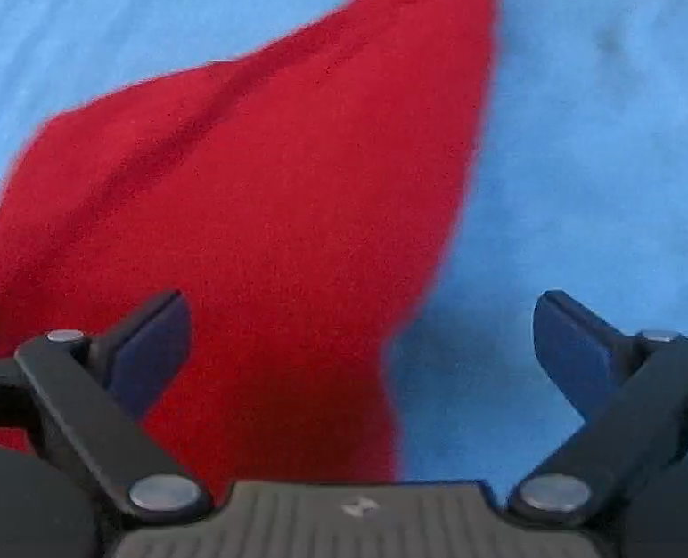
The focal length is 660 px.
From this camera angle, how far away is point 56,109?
36.9 cm

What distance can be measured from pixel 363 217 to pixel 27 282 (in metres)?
0.126

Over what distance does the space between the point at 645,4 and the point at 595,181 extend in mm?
87

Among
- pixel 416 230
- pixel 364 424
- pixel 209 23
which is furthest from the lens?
pixel 209 23

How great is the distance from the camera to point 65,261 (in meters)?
0.226

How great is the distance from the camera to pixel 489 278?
0.192 m

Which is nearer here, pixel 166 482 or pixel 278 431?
pixel 166 482

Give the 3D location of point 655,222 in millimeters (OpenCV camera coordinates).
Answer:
(90, -14, 176)

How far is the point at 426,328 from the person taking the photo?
0.190m

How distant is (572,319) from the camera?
0.115 meters

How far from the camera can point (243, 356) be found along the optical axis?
0.183 m

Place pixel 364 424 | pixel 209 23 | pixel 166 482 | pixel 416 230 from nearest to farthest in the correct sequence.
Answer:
pixel 166 482
pixel 364 424
pixel 416 230
pixel 209 23

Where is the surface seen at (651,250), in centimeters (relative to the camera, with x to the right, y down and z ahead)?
(8.6, -0.6, 17.3)

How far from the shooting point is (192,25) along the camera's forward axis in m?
0.351

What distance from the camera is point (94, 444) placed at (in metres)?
0.070

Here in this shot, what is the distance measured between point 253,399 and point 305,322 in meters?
0.026

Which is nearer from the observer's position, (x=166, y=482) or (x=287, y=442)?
(x=166, y=482)

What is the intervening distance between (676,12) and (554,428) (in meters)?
0.160

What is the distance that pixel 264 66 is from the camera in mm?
241

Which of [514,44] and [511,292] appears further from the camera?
[514,44]

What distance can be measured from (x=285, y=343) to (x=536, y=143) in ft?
0.343

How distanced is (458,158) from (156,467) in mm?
168

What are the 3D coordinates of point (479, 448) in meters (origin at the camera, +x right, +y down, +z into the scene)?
(0.035, 0.045, 0.168)
